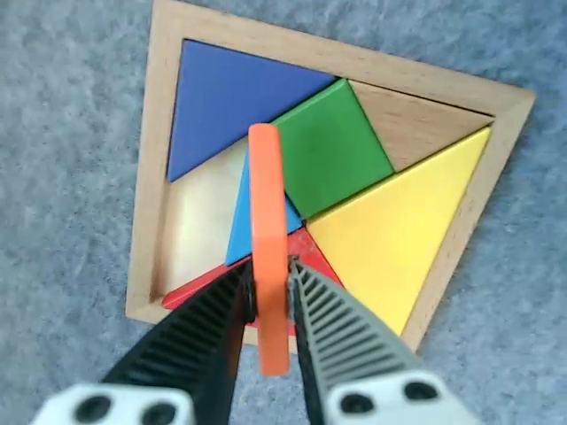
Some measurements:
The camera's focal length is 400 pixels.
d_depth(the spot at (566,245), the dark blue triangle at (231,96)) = 2 cm
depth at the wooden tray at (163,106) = 13 cm
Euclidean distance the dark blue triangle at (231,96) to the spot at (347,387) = 9 cm
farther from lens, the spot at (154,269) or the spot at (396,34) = The spot at (154,269)
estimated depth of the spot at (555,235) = 15 cm
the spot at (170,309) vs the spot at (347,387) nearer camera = The spot at (347,387)
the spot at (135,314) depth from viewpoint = 16 cm
